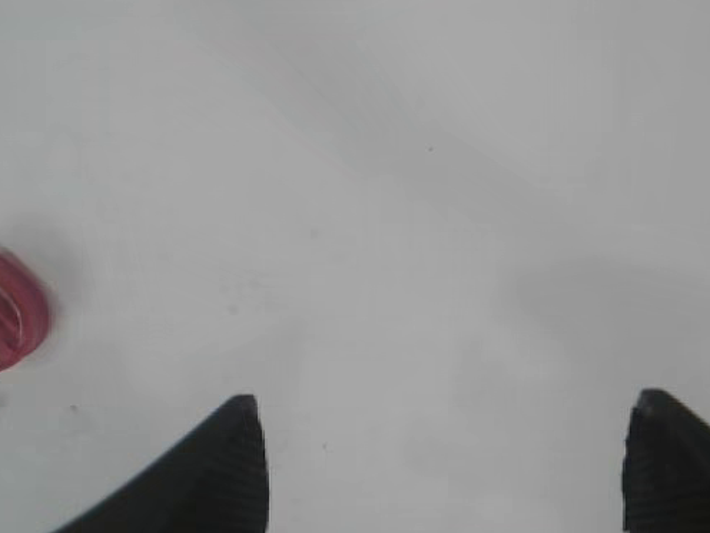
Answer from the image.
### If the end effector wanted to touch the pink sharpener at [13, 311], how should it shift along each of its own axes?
0.153 m left; 0.048 m down; 0.130 m forward

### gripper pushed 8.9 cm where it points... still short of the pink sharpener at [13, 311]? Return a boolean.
true

